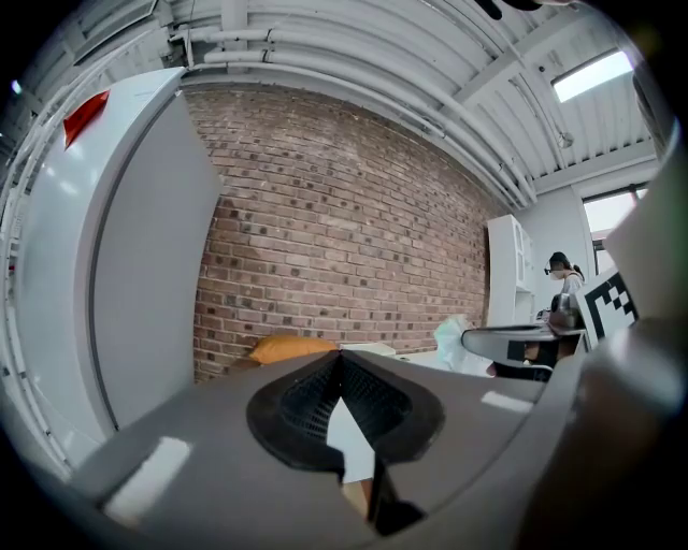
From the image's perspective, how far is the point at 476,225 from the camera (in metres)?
1.331

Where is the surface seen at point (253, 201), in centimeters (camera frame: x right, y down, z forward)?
(-44.0, -35.6, 71.4)

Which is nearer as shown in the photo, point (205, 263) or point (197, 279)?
point (197, 279)

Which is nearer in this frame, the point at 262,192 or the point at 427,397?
the point at 427,397

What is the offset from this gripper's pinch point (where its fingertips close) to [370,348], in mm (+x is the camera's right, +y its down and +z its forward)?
(138, 331, 657)

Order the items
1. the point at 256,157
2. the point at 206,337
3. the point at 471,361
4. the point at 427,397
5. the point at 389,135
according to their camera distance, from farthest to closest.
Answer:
the point at 389,135 → the point at 256,157 → the point at 206,337 → the point at 471,361 → the point at 427,397

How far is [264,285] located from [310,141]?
2.914 feet

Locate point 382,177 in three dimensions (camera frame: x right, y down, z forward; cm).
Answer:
(27.0, -63.0, 96.9)

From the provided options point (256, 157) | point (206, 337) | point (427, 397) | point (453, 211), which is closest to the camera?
point (427, 397)

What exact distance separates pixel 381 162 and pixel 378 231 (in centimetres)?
52.2

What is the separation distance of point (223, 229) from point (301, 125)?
82.0 centimetres

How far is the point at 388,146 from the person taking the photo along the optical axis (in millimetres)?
1020

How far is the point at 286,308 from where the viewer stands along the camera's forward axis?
0.740 metres

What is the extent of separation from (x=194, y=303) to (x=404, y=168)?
1522mm

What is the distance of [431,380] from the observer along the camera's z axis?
0.204 feet

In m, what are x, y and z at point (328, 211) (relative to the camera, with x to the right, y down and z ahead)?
(-0.070, -0.330, 0.834)

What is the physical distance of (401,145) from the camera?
3.504 ft

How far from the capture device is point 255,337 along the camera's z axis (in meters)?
0.684

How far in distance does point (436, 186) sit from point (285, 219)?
124.0cm

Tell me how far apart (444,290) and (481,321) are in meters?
0.717

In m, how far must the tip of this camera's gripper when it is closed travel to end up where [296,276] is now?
0.691

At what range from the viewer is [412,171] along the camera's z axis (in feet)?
3.516

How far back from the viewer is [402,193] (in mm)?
1014

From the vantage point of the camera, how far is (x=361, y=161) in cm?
92.9

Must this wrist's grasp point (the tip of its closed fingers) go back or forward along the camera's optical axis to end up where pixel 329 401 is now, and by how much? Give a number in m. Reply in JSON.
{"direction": "back", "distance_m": 0.018}

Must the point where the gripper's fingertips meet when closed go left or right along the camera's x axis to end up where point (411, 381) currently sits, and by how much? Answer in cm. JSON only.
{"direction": "right", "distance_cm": 2.4}
